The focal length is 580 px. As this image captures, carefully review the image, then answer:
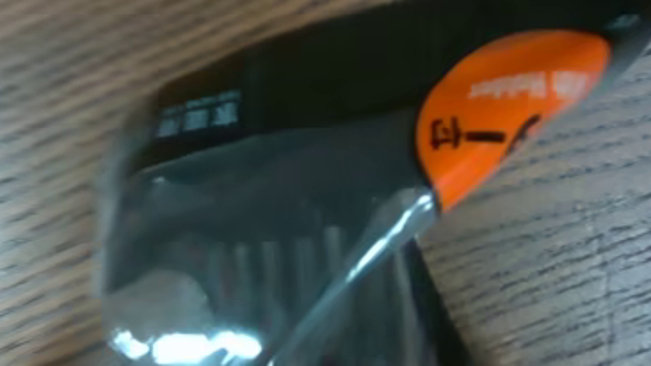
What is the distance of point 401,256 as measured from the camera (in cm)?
9.1

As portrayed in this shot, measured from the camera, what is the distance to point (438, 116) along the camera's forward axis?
82 mm

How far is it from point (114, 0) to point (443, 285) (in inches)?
2.65

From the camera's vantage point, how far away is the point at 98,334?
3.60 inches

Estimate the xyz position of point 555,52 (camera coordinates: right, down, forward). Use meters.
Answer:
(0.031, -0.018, 0.084)

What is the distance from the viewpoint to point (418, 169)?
0.082 meters

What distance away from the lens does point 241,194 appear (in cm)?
8.2

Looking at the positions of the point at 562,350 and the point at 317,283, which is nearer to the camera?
the point at 317,283

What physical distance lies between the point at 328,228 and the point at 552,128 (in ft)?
0.129

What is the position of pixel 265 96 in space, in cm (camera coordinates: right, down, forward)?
(-0.9, -1.2, 8.5)

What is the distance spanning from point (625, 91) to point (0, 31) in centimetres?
9.4

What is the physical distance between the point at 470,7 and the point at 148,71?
0.156ft

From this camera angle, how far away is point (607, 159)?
3.74 inches

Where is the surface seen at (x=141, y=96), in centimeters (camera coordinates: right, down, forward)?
(-2.8, -1.3, 8.5)

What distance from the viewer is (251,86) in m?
0.085

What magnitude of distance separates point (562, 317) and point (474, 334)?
0.050 feet

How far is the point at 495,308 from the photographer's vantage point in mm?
98

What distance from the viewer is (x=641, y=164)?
96 mm

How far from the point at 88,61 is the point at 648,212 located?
0.091 m

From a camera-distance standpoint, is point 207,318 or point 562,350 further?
point 562,350
